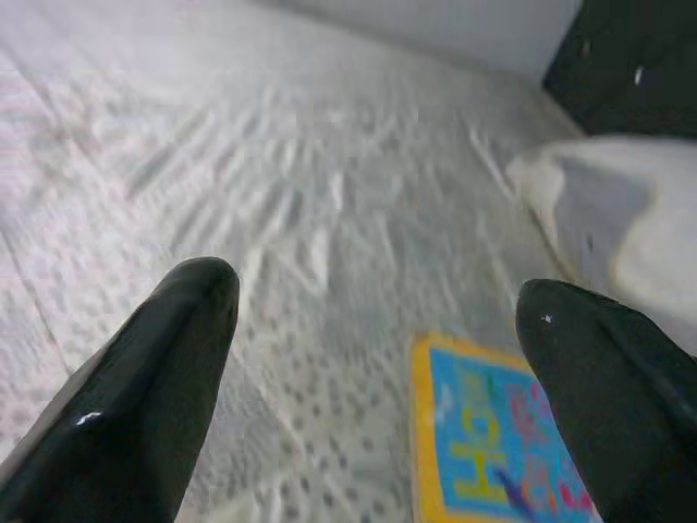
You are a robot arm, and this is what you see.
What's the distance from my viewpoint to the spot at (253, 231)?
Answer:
Seen from the camera, the spot at (253, 231) lies at a depth of 436 mm.
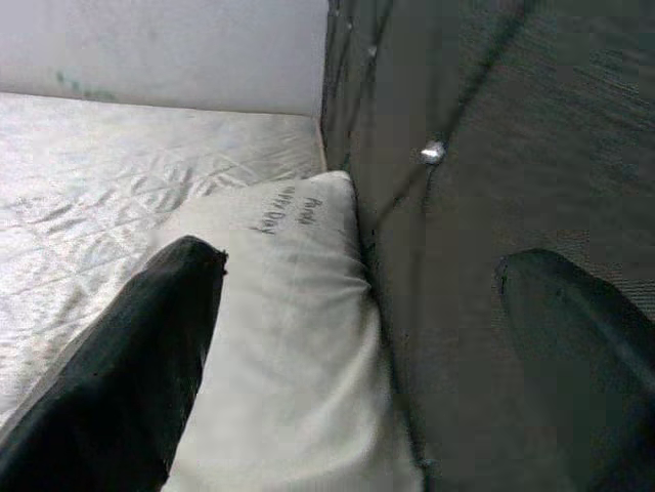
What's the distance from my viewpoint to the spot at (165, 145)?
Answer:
Seen from the camera, the spot at (165, 145) lies at a depth of 1058 mm.
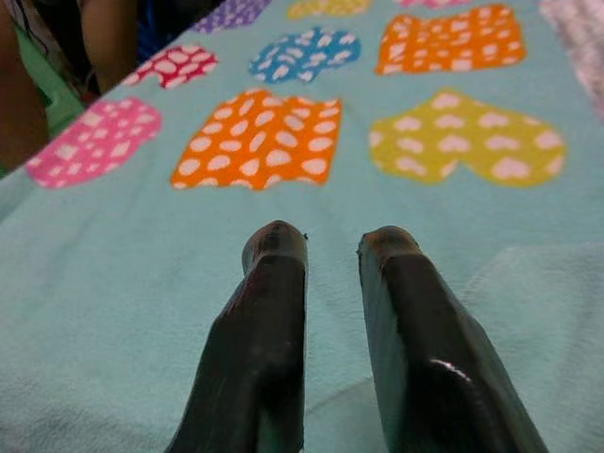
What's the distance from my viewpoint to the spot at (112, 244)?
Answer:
Seen from the camera, the spot at (112, 244) lies at a depth of 252 mm.
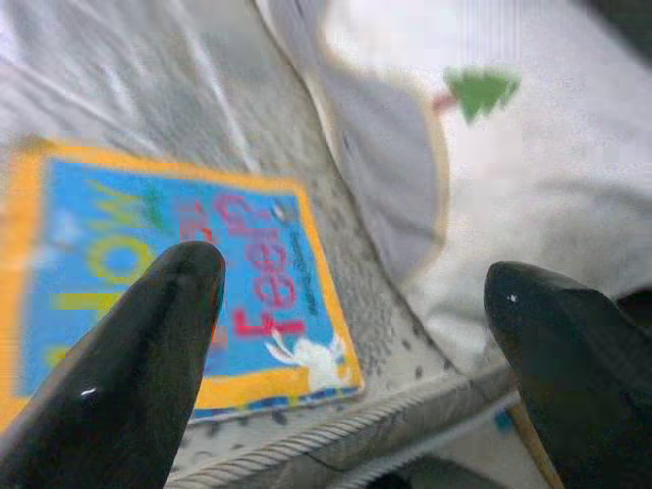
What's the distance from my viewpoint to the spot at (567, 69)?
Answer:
Seen from the camera, the spot at (567, 69) lies at a depth of 267 mm.
